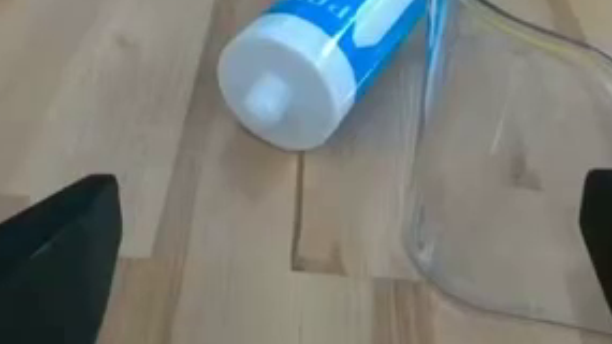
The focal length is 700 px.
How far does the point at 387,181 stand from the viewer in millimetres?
257

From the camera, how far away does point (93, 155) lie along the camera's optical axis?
0.827 feet

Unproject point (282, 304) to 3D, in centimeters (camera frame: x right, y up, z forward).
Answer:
(-0.7, -4.0, 22.0)

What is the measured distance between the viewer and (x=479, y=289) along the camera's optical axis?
0.754ft

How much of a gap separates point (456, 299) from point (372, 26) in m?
0.10

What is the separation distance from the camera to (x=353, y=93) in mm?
250

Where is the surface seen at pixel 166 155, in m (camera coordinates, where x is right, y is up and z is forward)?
(-0.051, 0.006, 0.256)

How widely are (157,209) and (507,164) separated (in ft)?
0.43

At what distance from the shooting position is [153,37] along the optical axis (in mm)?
300

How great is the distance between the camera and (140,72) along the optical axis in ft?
0.94

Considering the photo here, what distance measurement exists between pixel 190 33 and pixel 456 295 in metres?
0.16

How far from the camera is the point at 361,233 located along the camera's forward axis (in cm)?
24.1

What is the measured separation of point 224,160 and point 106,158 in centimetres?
4.2

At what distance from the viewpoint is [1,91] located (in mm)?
270

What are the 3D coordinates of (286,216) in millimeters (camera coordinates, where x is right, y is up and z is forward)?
(-7, -14, 243)

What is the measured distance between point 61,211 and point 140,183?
0.16 metres

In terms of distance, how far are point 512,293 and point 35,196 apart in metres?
0.16

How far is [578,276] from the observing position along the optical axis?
0.24 meters
